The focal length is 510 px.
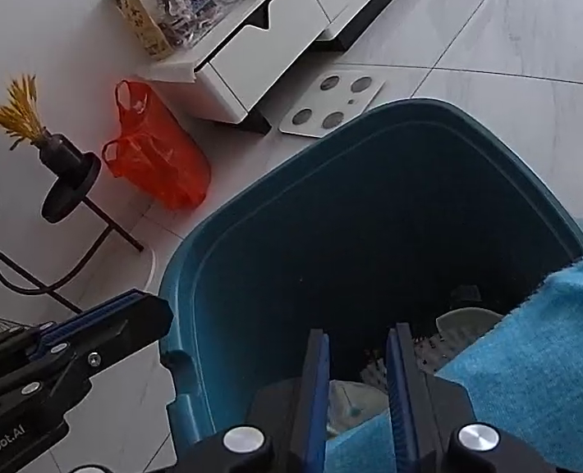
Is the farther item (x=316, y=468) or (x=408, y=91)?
(x=408, y=91)

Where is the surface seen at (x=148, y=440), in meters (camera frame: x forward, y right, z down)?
(1.179, -0.375, 0.517)

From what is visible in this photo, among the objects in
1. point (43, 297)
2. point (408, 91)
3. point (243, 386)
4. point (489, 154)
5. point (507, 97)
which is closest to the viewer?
point (489, 154)

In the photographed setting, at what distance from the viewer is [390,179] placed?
295 millimetres

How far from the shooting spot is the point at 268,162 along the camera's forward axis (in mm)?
1545

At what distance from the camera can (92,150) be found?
159.8 cm

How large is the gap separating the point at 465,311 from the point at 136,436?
1.133m

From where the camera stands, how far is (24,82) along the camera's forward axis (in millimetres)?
1259

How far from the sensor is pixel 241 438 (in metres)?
0.081

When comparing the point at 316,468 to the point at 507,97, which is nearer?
the point at 316,468

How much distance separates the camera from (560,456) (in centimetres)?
9.1

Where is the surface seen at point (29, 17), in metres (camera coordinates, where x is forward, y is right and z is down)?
(1.343, -0.856, -0.678)

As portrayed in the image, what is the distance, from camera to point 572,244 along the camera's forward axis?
0.177 m

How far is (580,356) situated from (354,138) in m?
0.205

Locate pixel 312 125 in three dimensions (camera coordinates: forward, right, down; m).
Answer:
(1.535, 0.062, -0.344)

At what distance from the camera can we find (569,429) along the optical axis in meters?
0.093

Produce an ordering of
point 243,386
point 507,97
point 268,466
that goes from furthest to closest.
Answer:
point 507,97, point 243,386, point 268,466

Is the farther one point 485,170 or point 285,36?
point 285,36

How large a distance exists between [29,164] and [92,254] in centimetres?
37.0

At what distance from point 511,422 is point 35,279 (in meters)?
1.648

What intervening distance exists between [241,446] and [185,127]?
1.743 m

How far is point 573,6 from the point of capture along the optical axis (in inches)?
50.12

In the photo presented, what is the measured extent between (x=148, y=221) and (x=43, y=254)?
39.2 cm
